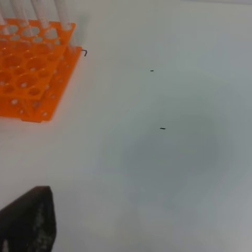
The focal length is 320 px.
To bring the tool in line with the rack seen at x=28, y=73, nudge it left.
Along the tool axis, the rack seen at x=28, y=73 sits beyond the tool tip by 14 inches.
